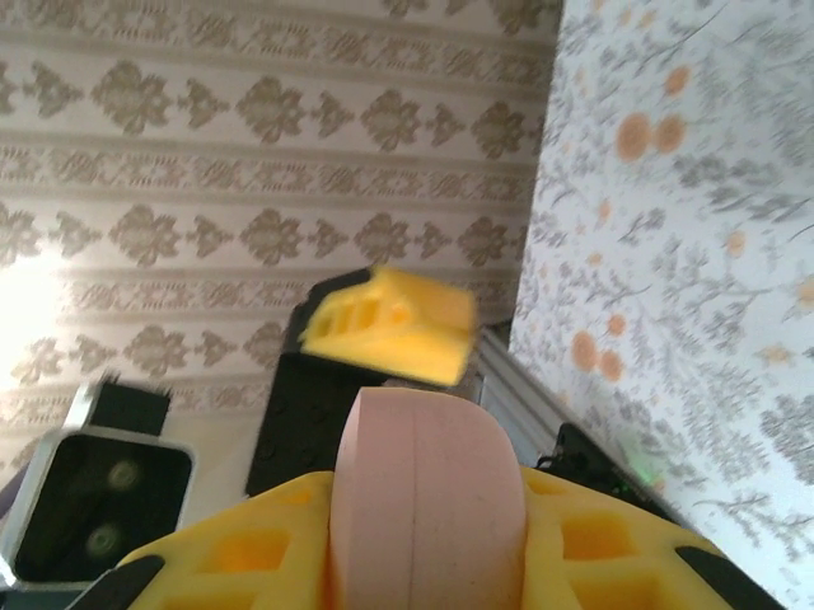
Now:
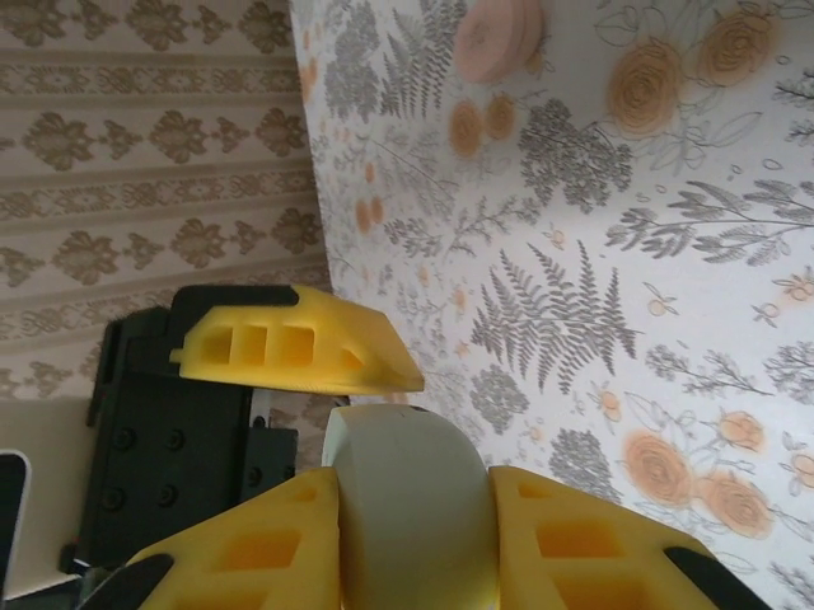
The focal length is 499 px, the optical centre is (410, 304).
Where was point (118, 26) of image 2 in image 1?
out of view
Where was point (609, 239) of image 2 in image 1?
out of view
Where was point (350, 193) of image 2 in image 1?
[619, 102]
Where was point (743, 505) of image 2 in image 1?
out of view
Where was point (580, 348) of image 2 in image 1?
out of view
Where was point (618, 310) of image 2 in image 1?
out of view
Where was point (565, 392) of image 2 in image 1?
out of view
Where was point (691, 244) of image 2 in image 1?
out of view
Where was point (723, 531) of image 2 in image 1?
out of view
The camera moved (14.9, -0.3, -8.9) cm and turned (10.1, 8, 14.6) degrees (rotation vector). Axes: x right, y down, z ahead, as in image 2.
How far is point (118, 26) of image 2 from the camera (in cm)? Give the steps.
Match in image 1: out of view, so can't triangulate
Depth by eye ≈ 61.3 cm
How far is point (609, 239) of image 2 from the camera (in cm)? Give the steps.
Match in image 1: out of view, so can't triangulate
Depth by eye ≈ 26.4 cm
